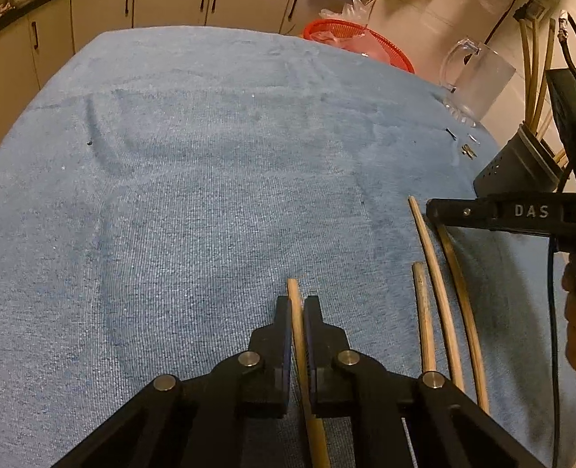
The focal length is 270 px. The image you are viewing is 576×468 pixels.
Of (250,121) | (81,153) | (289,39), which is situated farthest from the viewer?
(289,39)

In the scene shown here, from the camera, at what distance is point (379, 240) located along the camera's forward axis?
6.57 inches

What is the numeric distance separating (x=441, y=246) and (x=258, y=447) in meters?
0.177

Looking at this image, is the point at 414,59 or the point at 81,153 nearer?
the point at 81,153

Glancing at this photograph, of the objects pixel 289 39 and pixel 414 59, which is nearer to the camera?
pixel 289 39

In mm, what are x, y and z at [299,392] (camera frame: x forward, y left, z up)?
(106, -5, -70)

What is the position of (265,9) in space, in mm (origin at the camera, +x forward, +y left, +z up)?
(933, 114, 1034)

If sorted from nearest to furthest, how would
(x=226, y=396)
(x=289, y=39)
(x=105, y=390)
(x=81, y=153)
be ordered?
1. (x=226, y=396)
2. (x=105, y=390)
3. (x=81, y=153)
4. (x=289, y=39)

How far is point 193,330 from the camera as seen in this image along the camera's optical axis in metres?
0.110

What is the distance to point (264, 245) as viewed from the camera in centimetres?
14.3

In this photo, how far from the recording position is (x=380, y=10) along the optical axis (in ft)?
2.642

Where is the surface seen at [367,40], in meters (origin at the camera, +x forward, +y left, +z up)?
(0.505, -0.184, 0.459)

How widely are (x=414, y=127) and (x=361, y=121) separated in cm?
8.5

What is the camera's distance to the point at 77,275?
0.105 metres

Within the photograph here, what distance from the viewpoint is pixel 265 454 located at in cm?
8.7

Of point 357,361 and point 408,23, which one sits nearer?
point 357,361

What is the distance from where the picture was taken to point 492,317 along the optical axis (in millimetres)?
159

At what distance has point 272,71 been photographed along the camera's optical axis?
26.1cm

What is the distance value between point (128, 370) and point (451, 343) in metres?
0.174

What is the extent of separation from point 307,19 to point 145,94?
1.237 m

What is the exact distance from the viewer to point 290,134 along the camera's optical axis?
20.2 cm

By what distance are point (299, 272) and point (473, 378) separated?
137mm

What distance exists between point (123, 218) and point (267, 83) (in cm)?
19.2
